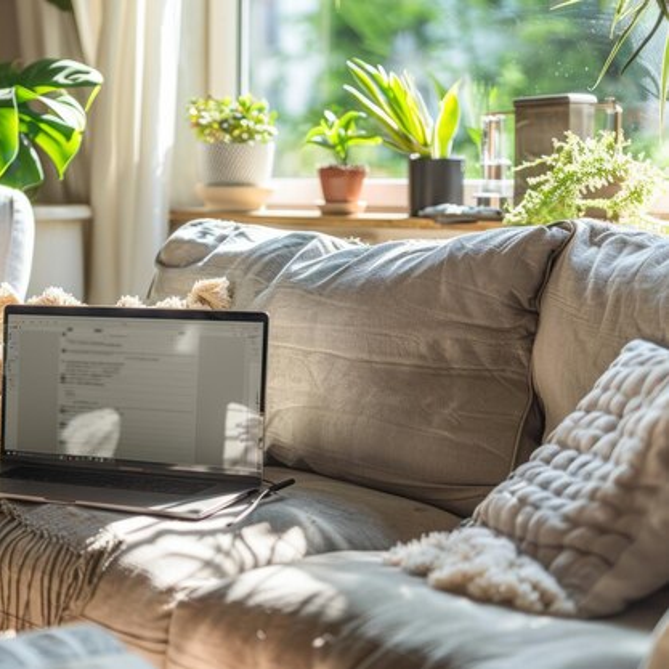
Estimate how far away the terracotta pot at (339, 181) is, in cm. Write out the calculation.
Edge pixels: (318, 177), (366, 177)
True span ≈ 11.1 cm
Apparent span = 366 − 318 = 48 px
Focal length ≈ 1400 px
Depth = focal length × true span ÷ apparent span = 1400 × 11.1 ÷ 48 = 323.8 cm
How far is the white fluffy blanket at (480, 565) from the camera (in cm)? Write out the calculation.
Edge pixels: (385, 554), (576, 609)
True span ≈ 23.1 cm
Apparent span = √((576 − 385)² + (609 − 554)²) = 199 px
Depth = focal length × true span ÷ apparent span = 1400 × 23.1 ÷ 199 = 162.5 cm
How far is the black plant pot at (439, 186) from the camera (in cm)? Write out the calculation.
Edge pixels: (416, 157), (416, 216)
True span ≈ 12.7 cm
Apparent span = 216 − 157 = 59 px
Depth = focal length × true span ÷ apparent span = 1400 × 12.7 ÷ 59 = 301.4 cm
